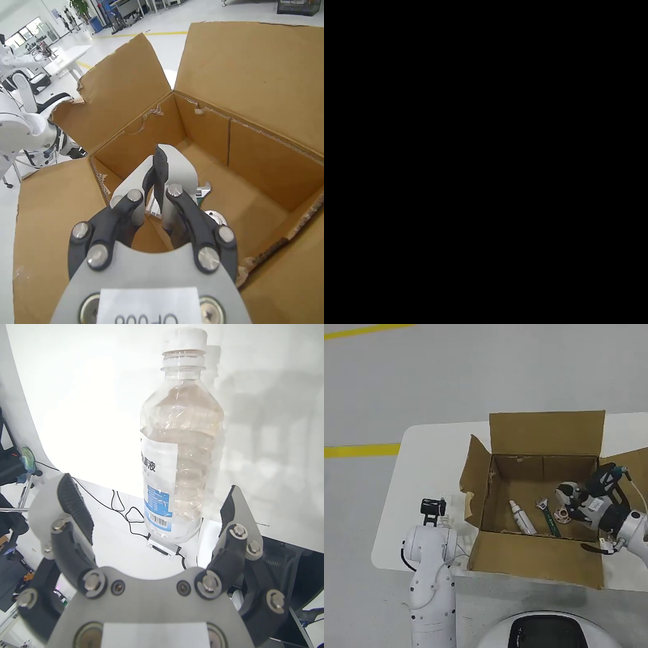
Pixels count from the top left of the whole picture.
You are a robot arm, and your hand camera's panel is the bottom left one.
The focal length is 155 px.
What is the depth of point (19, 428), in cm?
130.4
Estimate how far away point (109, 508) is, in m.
1.32
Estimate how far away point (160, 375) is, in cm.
14.5
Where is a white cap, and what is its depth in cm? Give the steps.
Pixel: (185, 340)
Endpoints: (184, 327), (185, 349)
Apparent size = √((185 − 184)² + (349 − 327)²) = 22 px
Physical size ≈ 1.2 cm
Depth = focal length × physical size ÷ apparent size = 155 × 1.2 ÷ 22 = 8.5 cm
